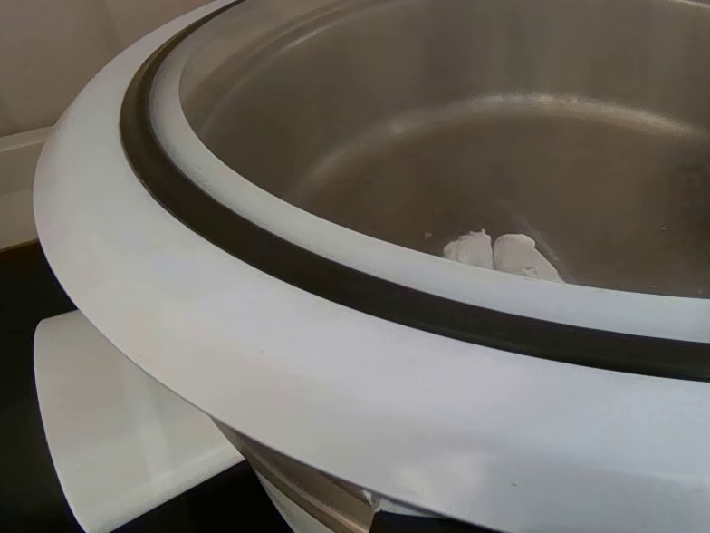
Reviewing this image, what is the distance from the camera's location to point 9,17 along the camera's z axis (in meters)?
0.391

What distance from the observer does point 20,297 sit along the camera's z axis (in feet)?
1.155

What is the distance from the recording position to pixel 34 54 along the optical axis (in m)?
0.406

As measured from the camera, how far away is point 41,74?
41.5 centimetres

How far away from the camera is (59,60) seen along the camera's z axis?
413mm

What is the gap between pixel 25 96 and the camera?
1.377 feet

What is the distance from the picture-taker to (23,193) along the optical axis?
0.411m

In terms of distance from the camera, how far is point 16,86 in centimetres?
41.5

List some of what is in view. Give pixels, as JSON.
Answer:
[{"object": "lid", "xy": [444, 387]}]
